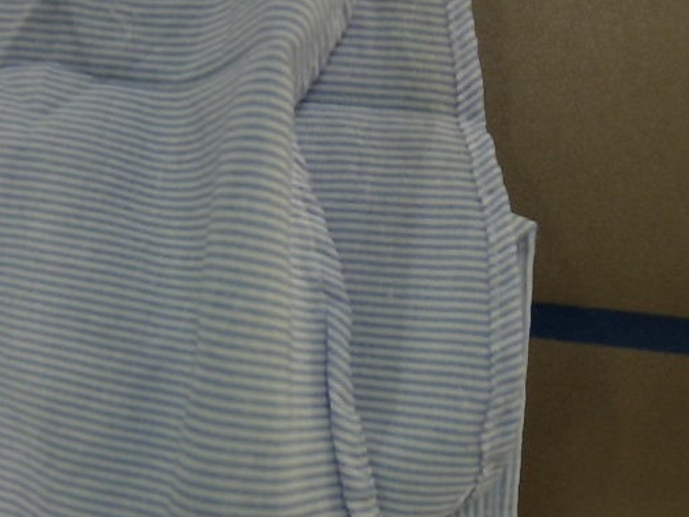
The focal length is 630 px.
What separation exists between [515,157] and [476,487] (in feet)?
0.280

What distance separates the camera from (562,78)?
0.560 ft

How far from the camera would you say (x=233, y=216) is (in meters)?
0.152

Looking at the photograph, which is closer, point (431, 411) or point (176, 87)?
point (431, 411)

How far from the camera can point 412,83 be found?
168 mm

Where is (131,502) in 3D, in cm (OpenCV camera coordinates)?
(-5.3, 6.1, 15.5)

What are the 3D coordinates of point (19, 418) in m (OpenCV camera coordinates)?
(-0.085, 0.042, 0.162)

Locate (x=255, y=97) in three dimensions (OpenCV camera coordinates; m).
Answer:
(-0.022, -0.039, 0.154)

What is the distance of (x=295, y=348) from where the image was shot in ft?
0.500

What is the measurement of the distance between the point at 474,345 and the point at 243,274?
58mm

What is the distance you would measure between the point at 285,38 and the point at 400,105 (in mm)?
34

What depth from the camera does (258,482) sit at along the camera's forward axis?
141mm

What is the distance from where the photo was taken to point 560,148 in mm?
170

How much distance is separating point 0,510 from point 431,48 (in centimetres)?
16.5

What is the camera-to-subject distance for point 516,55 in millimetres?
172

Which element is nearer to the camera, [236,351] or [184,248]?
[236,351]

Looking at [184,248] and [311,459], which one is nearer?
[311,459]

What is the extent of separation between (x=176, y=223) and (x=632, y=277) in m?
0.121

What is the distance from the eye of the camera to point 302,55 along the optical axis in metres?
0.161

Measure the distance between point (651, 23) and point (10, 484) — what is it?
0.207 meters

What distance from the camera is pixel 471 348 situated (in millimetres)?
153
